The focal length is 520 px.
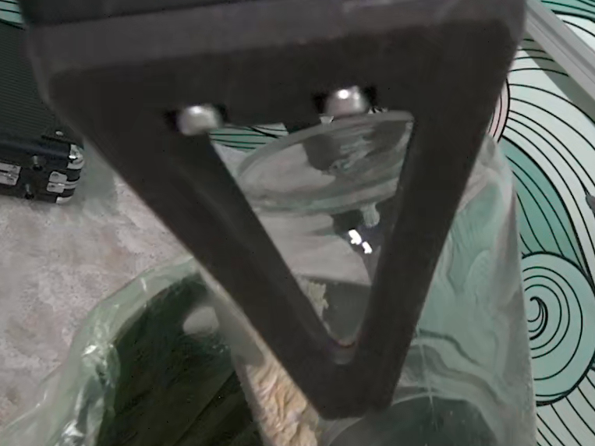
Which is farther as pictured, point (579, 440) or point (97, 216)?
point (97, 216)

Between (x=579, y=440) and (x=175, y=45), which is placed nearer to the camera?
(x=175, y=45)

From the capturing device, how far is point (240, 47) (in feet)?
0.233

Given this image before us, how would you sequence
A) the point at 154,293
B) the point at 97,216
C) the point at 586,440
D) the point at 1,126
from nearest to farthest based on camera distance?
the point at 154,293
the point at 586,440
the point at 1,126
the point at 97,216

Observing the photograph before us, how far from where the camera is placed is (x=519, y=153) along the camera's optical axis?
1.899 ft

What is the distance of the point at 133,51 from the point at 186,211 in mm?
24

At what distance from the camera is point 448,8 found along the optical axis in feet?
0.223

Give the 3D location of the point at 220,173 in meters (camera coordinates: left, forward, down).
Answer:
(0.011, 0.087, -0.007)

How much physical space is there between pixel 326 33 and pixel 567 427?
1.699 feet

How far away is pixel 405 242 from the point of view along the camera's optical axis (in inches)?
3.50

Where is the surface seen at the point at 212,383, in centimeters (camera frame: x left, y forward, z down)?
(4.5, 30.8, 8.6)

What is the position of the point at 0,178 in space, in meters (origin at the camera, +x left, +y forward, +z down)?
(0.266, 0.536, -0.036)

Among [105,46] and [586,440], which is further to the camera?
[586,440]

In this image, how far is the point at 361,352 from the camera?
0.100 meters

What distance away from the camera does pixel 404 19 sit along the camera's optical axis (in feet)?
0.225

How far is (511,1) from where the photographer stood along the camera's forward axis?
6.8 cm

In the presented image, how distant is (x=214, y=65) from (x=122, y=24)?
1.2 cm

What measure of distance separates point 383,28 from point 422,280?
0.043m

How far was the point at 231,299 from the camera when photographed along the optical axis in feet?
0.315

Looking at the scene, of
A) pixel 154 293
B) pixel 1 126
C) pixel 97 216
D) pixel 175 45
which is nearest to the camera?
pixel 175 45

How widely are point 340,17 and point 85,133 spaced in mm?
39

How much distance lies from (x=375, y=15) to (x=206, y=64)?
0.91 inches

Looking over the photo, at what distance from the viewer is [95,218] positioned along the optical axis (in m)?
0.579
